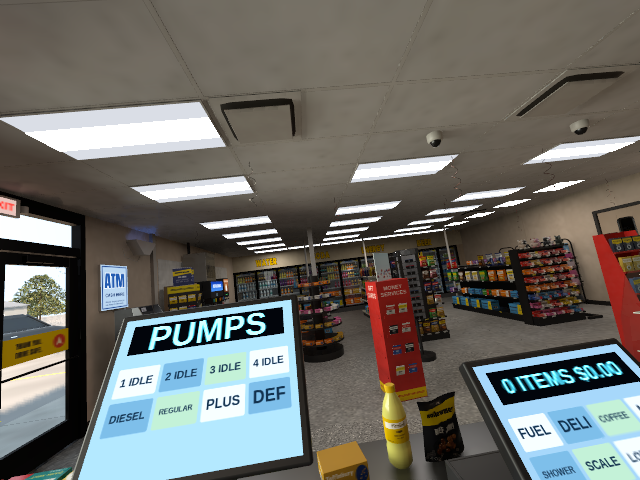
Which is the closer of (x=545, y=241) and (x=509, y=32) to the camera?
(x=509, y=32)

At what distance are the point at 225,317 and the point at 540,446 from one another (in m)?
0.640

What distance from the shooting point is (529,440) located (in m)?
0.473

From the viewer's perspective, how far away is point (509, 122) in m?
2.458

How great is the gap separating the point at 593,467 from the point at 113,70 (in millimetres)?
2182

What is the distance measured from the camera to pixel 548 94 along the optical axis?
204.3 cm

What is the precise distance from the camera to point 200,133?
6.444ft

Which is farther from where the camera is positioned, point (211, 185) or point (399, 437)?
point (211, 185)

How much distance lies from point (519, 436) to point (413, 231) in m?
9.697

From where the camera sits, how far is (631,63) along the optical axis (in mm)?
1843

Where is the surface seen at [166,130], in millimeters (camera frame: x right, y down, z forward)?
(-1092, -779, 1876)

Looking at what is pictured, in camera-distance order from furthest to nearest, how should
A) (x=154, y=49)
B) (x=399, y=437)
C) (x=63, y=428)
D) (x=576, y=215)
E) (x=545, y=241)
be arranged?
1. (x=576, y=215)
2. (x=545, y=241)
3. (x=63, y=428)
4. (x=154, y=49)
5. (x=399, y=437)

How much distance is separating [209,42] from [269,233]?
5.142 meters

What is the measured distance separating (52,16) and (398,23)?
1.508 m

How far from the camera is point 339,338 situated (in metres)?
4.779

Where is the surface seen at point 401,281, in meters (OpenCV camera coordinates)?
(0.959, 0.488, 3.105)

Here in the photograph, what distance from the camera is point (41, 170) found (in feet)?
7.309

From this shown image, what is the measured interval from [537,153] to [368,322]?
5.608m

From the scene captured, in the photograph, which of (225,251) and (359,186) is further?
(225,251)

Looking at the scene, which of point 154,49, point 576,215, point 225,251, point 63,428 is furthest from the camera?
point 225,251

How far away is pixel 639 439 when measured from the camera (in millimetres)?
469

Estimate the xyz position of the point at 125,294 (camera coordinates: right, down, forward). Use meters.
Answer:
(-2.930, 0.821, 3.974)

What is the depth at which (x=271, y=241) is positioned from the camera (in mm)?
7568
